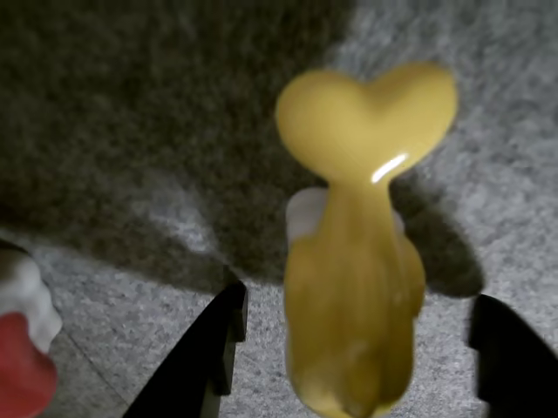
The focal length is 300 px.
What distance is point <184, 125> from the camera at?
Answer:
90 millimetres
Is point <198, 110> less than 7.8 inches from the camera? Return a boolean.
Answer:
True
